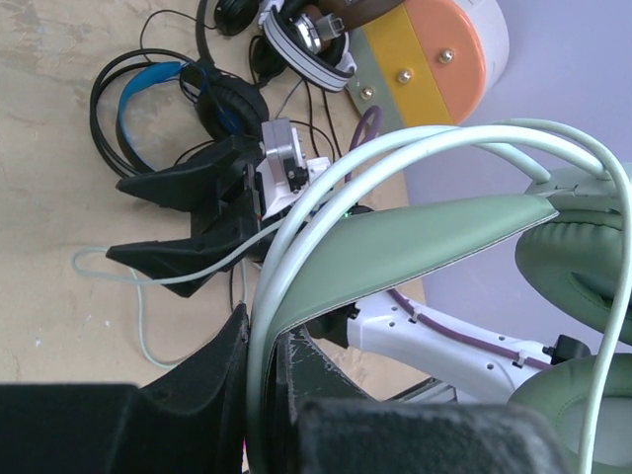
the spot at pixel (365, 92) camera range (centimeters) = 77.2
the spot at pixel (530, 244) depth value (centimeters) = 18.0
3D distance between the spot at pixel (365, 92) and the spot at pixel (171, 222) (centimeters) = 43.3
